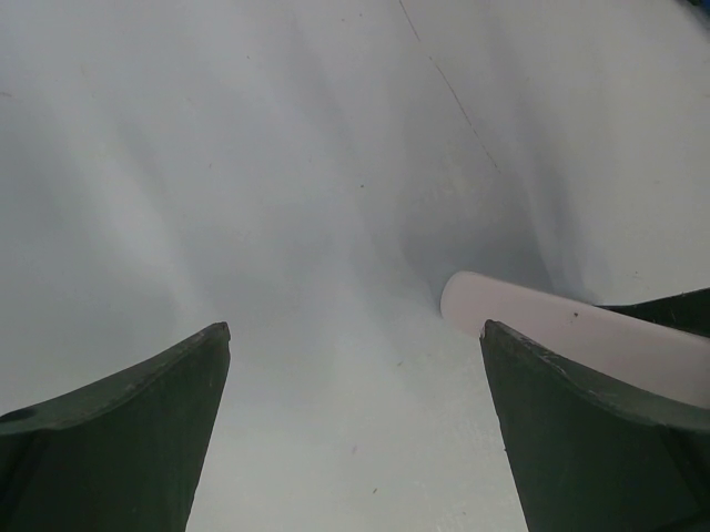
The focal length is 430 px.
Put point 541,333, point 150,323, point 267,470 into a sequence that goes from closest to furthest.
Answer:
point 541,333, point 150,323, point 267,470

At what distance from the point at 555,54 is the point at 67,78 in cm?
22.6

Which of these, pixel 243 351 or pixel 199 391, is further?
pixel 243 351

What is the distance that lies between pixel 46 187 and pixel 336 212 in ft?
0.411

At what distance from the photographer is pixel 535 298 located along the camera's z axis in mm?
179

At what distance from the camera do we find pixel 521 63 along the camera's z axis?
8.48 inches

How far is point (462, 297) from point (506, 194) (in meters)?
0.061

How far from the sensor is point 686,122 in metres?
0.239

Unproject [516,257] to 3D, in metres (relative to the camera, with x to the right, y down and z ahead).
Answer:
(0.084, -0.006, 0.230)

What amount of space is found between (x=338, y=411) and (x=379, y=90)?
16.0cm

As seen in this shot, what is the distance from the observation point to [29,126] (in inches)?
7.00

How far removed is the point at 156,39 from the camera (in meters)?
0.182

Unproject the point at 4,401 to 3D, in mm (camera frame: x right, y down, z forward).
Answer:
(-157, 59, 190)

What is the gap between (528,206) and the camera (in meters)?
0.227

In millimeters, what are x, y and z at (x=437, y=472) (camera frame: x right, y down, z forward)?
(44, 113, 239)

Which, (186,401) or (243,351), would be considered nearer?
(186,401)

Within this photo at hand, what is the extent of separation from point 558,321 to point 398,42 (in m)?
0.144

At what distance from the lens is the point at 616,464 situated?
7.3cm

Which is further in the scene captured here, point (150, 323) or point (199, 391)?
point (150, 323)

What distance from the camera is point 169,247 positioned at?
0.196m

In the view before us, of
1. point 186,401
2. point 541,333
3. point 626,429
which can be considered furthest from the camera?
point 541,333

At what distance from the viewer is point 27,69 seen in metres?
0.175
